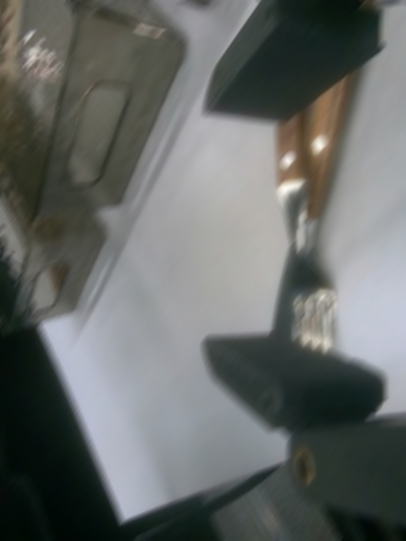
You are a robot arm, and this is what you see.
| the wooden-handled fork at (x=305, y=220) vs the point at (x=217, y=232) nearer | wooden-handled fork at (x=305, y=220) |
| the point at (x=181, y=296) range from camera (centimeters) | 29.0 |
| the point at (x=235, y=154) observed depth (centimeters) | 22.4 |
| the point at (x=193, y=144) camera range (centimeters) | 24.7 |
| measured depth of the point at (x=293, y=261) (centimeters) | 19.7 |
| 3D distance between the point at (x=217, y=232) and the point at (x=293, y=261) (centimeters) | 6.7 |
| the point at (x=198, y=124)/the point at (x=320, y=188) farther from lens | point at (x=198, y=124) |
